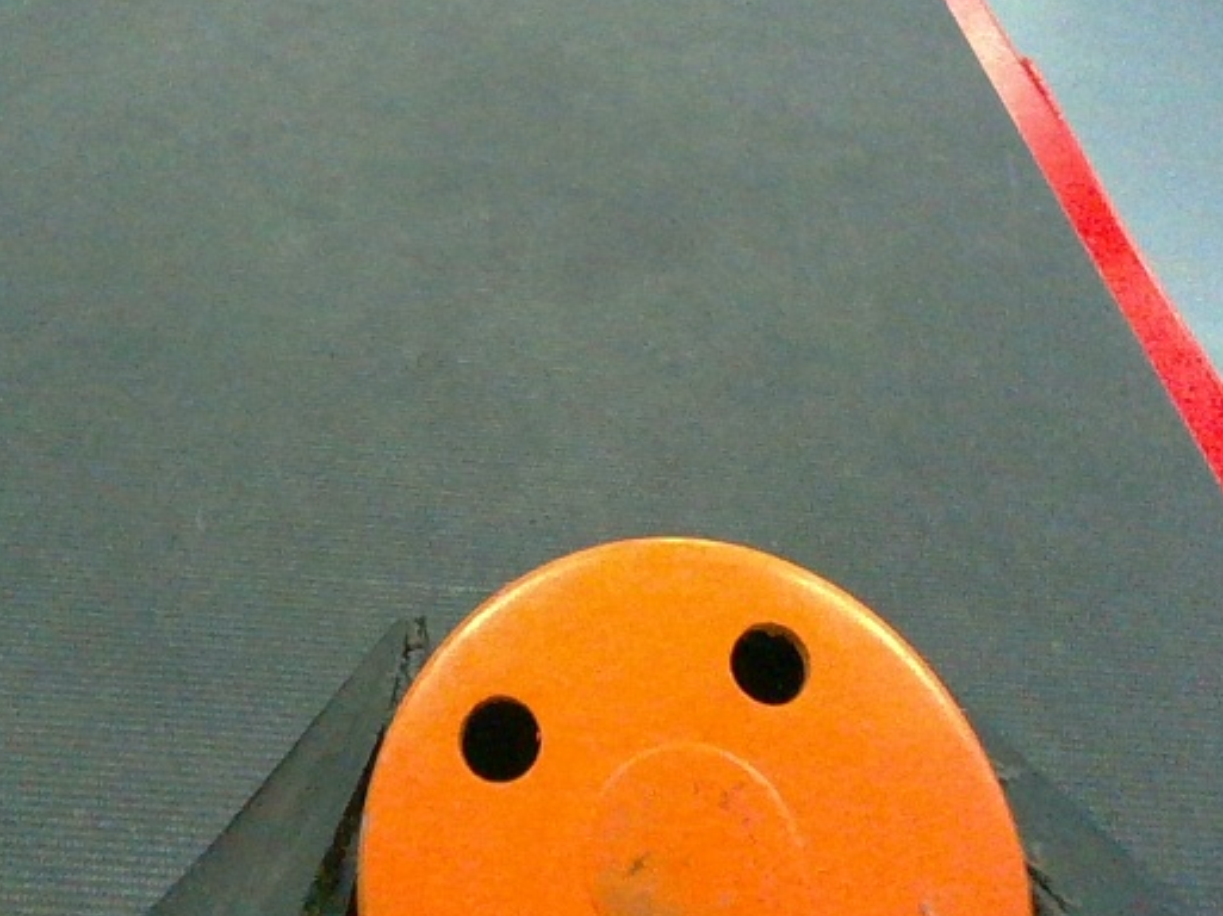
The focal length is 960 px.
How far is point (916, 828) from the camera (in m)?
0.07
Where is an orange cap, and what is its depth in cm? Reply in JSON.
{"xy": [690, 750], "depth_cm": 6.7}
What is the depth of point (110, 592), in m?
0.27
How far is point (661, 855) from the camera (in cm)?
6.4
